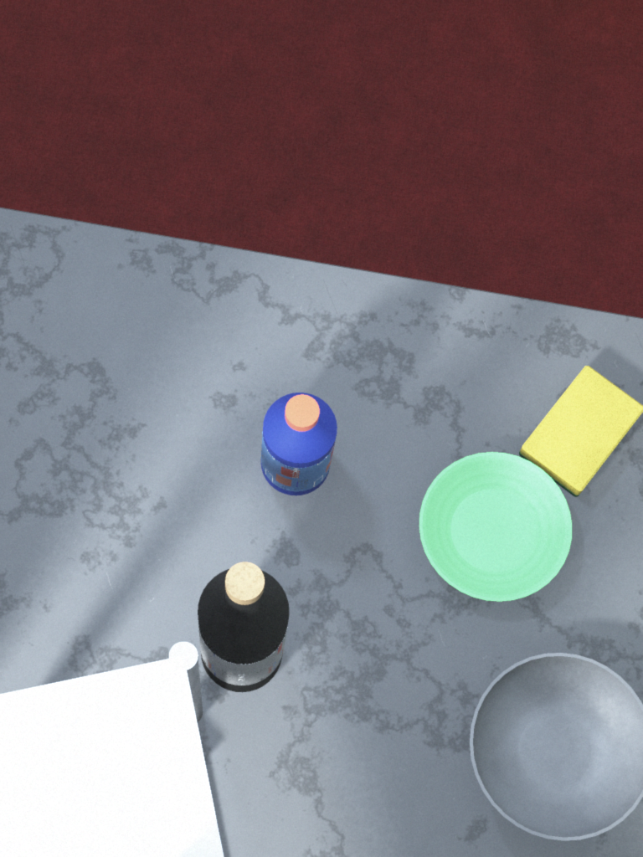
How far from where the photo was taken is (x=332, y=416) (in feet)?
5.169

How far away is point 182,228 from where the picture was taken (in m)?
2.714

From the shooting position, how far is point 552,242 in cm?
274.0

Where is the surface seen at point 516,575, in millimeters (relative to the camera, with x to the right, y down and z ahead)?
(185, 139, 1648)

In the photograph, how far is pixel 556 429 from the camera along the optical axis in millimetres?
1678

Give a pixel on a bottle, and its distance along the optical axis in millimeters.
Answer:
(242, 627), 1401 millimeters

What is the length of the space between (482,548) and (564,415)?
15.2cm

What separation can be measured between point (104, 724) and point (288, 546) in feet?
1.276

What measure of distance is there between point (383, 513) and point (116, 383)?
287mm

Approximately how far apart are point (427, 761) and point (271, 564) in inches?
9.18

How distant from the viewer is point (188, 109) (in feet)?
9.110

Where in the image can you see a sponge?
(581, 430)

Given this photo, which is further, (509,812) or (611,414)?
(611,414)

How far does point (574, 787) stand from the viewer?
1.596 meters

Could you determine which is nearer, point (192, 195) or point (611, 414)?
point (611, 414)

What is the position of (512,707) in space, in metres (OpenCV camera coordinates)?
(0.177, 0.258, 1.610)

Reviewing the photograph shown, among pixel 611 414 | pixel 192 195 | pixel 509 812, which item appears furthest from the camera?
pixel 192 195

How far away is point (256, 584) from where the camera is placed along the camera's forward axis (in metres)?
1.335

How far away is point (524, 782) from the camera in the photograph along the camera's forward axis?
62.79 inches
